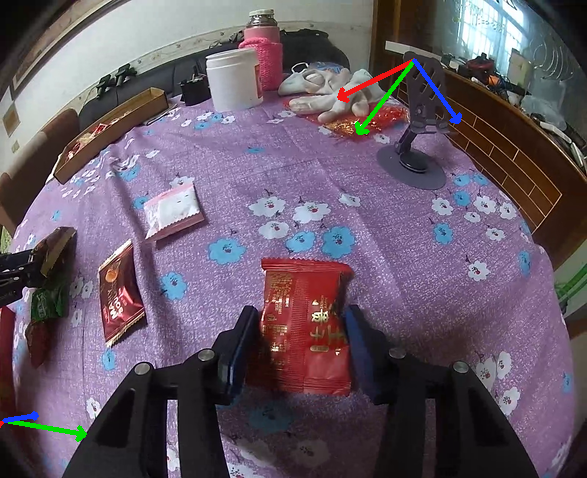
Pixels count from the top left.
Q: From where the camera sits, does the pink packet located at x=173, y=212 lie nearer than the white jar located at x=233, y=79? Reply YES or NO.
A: YES
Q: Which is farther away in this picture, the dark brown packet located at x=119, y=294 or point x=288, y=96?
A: point x=288, y=96
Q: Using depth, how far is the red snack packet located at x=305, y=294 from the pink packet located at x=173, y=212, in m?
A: 0.126
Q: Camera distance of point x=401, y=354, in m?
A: 0.073
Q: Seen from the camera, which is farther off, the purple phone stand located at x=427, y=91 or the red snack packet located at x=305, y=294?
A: purple phone stand
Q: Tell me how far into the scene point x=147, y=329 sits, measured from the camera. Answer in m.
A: 0.116
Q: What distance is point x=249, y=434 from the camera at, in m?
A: 0.087
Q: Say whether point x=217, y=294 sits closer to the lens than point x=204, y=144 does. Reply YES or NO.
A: YES
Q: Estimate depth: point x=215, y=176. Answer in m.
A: 0.199
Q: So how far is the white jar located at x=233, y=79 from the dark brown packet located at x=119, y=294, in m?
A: 0.318
